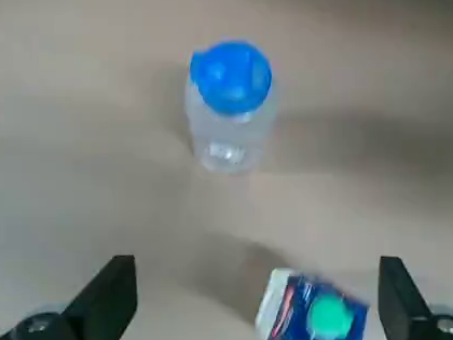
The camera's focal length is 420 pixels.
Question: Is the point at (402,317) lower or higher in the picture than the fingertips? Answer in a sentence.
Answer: The point at (402,317) is lower in the picture.

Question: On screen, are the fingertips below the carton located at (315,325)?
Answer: No.

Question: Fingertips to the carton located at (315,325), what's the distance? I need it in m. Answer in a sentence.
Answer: The distance separating the carton located at (315,325) from the fingertips is 0.226 m.

